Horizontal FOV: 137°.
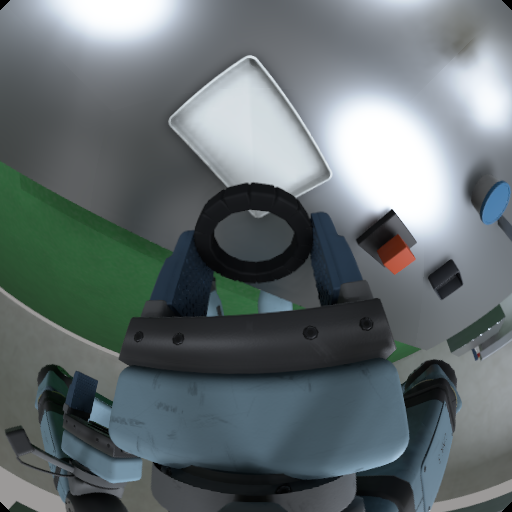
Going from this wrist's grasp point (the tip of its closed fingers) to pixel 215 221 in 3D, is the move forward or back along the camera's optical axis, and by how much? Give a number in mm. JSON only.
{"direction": "back", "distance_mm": 27}

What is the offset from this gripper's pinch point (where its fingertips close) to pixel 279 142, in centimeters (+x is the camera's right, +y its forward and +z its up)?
(2.9, 11.3, 13.7)

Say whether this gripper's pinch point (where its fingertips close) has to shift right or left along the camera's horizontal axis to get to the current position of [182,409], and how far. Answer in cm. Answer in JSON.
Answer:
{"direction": "left", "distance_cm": 2.1}

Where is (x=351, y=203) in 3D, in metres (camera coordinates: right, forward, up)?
(0.152, 0.310, 0.083)

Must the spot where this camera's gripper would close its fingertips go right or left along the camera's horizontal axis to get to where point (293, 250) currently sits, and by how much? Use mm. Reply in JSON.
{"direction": "right", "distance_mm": 21}

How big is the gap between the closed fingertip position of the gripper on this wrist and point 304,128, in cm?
17.7

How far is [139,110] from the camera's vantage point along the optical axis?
20.5 centimetres

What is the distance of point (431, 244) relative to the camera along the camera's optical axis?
365 millimetres

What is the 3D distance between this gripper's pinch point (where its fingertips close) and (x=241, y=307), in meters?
2.029

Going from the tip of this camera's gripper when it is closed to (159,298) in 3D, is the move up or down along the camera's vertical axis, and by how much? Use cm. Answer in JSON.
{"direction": "down", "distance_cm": 2.6}

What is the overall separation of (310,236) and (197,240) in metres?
0.061

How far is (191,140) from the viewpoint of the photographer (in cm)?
23.7

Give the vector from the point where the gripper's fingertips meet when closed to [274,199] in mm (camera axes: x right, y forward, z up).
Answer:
(8, -36, 19)

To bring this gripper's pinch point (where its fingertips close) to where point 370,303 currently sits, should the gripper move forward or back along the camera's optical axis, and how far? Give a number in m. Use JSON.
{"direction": "back", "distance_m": 0.069}

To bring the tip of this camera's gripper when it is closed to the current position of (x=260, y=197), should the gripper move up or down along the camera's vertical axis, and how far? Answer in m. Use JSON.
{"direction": "up", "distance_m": 0.020}

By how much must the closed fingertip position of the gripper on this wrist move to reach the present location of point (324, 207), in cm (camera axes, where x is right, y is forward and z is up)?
(10.7, 18.6, 6.9)

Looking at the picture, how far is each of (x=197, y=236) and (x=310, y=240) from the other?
6.1 cm

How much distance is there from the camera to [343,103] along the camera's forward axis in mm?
203

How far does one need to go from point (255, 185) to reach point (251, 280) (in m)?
0.063

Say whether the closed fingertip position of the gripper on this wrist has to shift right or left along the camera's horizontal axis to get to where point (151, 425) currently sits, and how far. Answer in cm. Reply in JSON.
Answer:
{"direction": "left", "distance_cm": 3.1}
